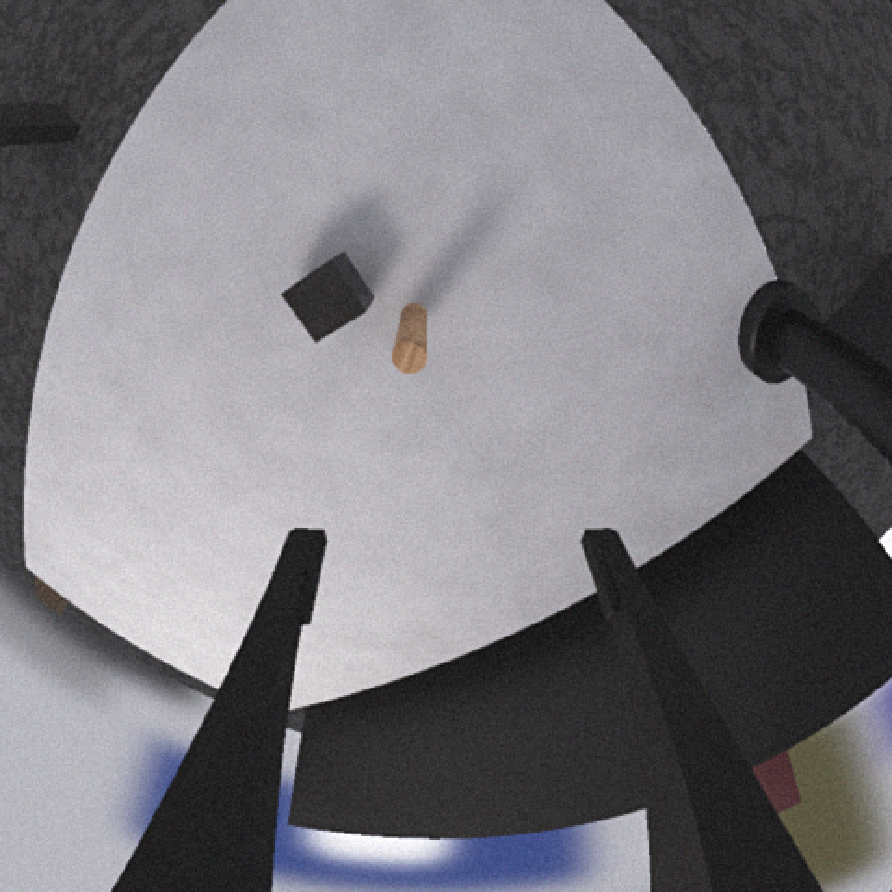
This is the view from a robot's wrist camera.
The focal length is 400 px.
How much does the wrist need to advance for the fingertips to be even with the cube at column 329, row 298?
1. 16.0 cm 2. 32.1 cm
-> 1.
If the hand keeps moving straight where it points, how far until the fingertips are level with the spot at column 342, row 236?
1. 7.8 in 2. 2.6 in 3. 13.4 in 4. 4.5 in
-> 1.
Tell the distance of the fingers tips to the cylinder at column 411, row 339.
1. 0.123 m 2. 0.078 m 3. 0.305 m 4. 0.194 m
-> 1.
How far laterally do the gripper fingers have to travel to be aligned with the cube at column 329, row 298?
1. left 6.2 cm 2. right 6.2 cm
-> 1.
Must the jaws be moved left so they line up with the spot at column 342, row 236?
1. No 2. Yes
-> 2.
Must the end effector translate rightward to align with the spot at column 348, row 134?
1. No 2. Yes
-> 1.
